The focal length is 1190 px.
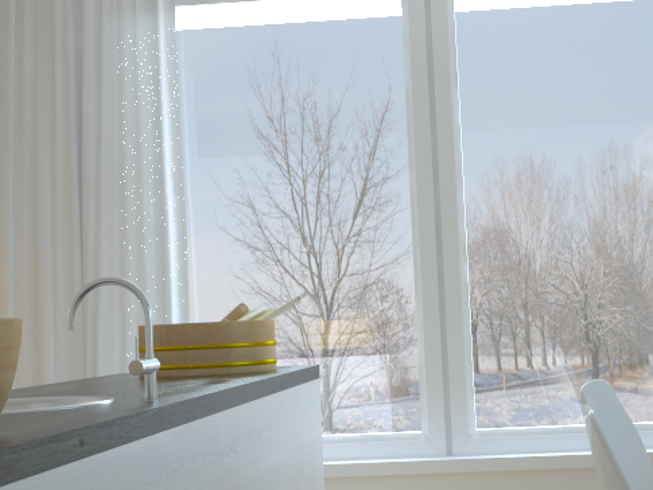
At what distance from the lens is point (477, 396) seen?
4.58 m

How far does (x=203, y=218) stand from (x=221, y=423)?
8.33ft

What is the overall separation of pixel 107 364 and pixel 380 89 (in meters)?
1.49

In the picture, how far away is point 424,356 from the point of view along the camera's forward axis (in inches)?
181

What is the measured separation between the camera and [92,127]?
4.68 metres

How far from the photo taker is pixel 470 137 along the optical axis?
15.2ft

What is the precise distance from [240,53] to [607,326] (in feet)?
5.94

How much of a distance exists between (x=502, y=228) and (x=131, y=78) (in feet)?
5.11

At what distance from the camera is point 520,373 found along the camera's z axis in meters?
4.56

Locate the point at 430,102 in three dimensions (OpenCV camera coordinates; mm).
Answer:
(411, -563, 4694)

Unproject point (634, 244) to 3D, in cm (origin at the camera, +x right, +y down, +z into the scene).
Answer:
(119, 0, 453)

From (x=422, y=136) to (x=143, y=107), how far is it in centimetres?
109

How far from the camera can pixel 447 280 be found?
459cm

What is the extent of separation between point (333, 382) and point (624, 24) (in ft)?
5.92

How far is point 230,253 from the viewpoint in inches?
187

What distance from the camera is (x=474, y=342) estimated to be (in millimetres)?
4594

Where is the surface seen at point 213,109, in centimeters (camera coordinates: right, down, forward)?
(-45, -54, 480)

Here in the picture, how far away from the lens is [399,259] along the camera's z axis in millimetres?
4655
